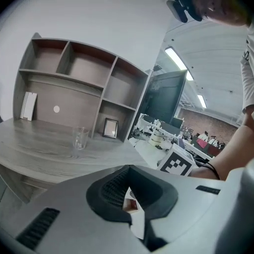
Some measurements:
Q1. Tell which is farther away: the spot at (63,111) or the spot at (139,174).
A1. Looks like the spot at (63,111).

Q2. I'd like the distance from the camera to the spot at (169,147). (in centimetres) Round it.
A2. Estimated at 336 centimetres.

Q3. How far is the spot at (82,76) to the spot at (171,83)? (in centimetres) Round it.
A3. Straight line: 98 centimetres.

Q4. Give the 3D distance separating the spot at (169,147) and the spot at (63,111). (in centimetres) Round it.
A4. ~407 centimetres

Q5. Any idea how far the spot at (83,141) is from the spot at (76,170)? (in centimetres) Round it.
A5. About 15 centimetres apart.

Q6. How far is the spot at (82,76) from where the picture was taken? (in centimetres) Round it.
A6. Approximately 42 centimetres.

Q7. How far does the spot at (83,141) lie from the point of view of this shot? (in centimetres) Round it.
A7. It's 34 centimetres away.

